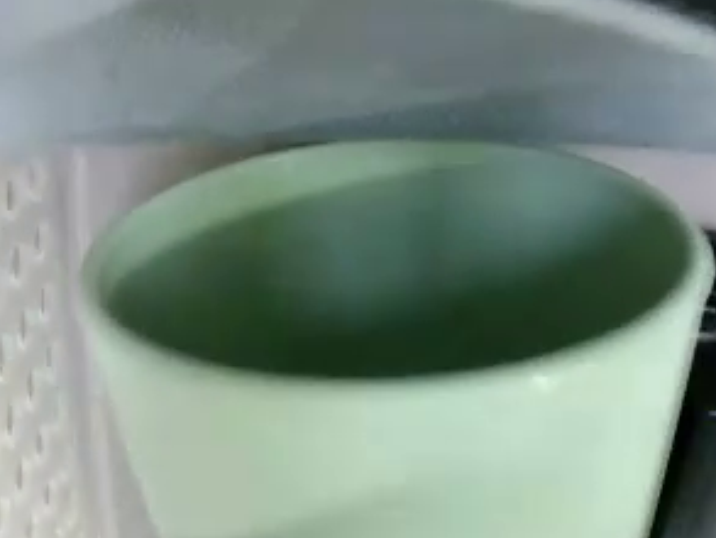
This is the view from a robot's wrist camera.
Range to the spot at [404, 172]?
0.137 metres, roughly.

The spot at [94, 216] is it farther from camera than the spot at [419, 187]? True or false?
true

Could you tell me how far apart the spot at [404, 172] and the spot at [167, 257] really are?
About 0.039 metres, straight-line.

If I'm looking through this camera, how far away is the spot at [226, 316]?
Its depth is about 0.133 metres.

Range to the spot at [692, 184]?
The depth is 0.182 metres.

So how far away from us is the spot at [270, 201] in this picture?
Estimated at 0.134 metres.

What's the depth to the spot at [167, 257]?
Roughly 0.123 metres.

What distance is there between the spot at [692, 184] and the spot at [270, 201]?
Close to 0.099 metres.

